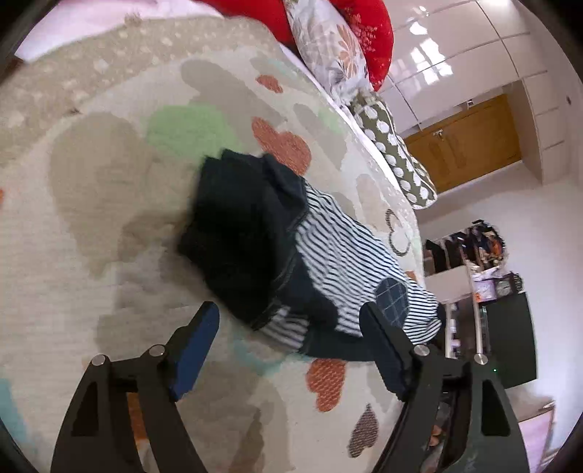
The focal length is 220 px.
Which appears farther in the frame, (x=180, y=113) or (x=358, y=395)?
(x=358, y=395)

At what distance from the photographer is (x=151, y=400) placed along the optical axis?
0.148ft

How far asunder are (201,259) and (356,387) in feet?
0.710

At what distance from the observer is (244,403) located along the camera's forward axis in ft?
0.405

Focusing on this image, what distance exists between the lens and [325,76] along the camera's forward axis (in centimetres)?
43.3

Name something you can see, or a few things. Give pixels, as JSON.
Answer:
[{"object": "pants", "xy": [291, 254]}, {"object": "quilted bed", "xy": [91, 225]}]

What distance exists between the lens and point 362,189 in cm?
37.6

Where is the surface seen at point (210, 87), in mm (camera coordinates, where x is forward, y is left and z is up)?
(191, 88, 173)

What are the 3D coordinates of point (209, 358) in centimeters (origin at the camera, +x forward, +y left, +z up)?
(12.1, 5.0, -7.2)

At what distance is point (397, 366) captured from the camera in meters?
0.067

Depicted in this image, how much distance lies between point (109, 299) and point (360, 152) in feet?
1.663

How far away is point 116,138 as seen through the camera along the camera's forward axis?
0.111 m

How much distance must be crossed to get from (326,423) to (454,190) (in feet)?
11.099

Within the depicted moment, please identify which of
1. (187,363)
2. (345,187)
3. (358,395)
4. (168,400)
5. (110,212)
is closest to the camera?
(168,400)

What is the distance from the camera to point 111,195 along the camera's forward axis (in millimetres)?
104

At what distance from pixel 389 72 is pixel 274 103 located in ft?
6.141

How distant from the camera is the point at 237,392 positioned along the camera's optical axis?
0.124 metres
